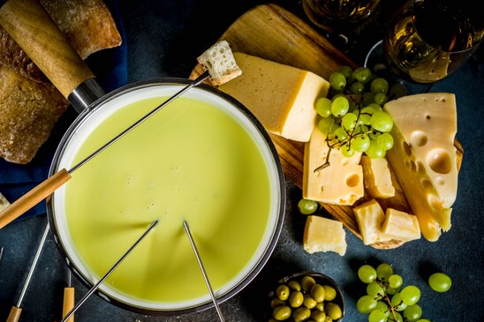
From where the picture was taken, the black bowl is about 68.6 cm away.
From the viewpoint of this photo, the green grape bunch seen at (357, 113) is 64.1 cm away.
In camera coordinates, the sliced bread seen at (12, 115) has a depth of 65.5 cm.
